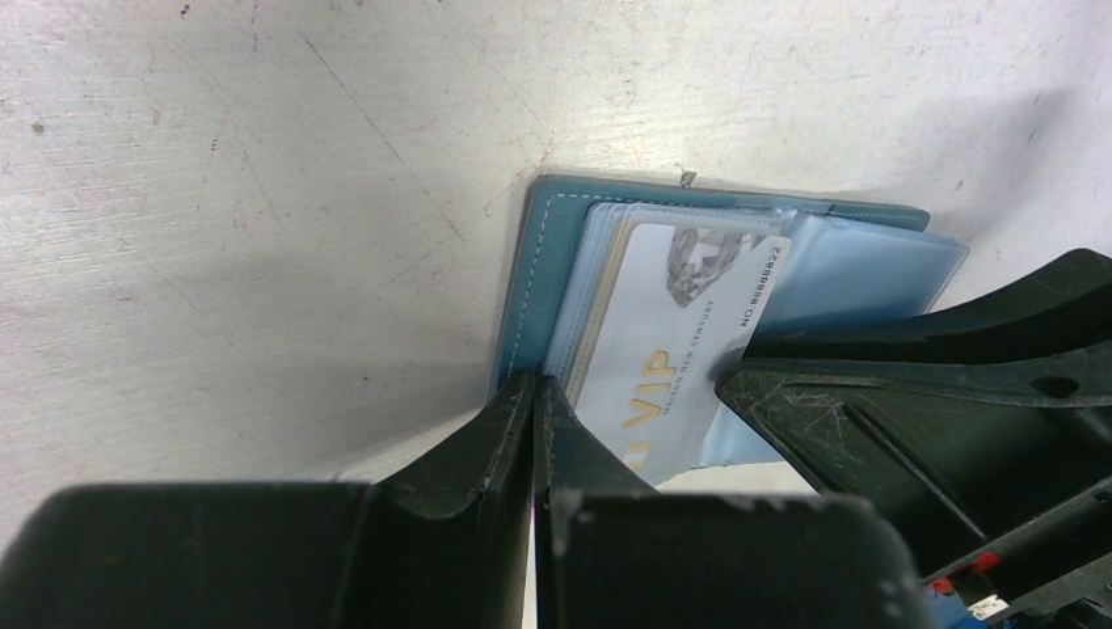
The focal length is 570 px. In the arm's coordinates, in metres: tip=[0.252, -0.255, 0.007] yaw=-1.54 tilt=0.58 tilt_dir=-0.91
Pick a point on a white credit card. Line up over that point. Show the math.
White credit card: pixel (669, 341)
Spot straight below the gripper: (525, 375)
Error right in the image ≈ 0.037 m
Error up in the image ≈ 0.007 m
Image right, in the arm's axes = (cos(yaw), sin(yaw)) = (cos(-1.54), sin(-1.54)) = (0.031, -1.000)
Image up, in the arm's axes = (-sin(yaw), cos(yaw)) = (1.000, 0.031)
Move = error right × image right + error up × image up = 0.037 × (0.031, -1.000) + 0.007 × (1.000, 0.031) = (0.008, -0.037) m
New position = tip + move = (0.252, -0.255) + (0.008, -0.037) = (0.260, -0.292) m
Length of the move = √(0.008² + (-0.037)²) = 0.038 m
Lined up before the move (within 0.02 m)? 0.038 ≥ 0.02, so no
